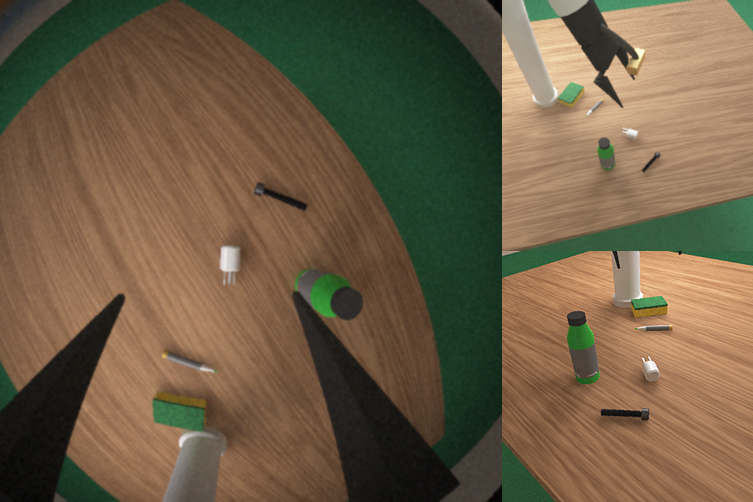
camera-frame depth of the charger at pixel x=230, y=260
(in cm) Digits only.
29.3
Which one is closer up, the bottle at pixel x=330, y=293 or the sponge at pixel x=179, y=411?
bottle
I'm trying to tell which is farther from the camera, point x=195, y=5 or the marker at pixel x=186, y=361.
point x=195, y=5
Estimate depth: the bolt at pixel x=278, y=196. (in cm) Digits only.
30.9
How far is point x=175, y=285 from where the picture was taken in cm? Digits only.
31.8
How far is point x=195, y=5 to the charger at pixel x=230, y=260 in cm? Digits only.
231.5
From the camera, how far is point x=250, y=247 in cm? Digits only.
32.2
